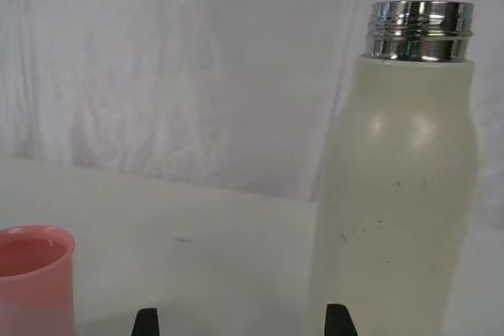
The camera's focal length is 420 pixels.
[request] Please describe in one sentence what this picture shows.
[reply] A cream-coloured bottle with a shiny metallic neck and a pink cup stand on a white surface in front of pale fabric, with two dark gripper tips visible at the bottom edge.
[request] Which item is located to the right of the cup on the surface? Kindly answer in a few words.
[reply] The bottle.
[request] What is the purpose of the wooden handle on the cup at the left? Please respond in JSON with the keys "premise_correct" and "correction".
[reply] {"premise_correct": false, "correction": "No wooden handle is visible on the cup at the left."}
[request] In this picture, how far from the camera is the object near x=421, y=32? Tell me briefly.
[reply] Maybe 0.164 metres.
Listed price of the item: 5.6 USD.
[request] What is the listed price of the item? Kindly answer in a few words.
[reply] 5.6 USD
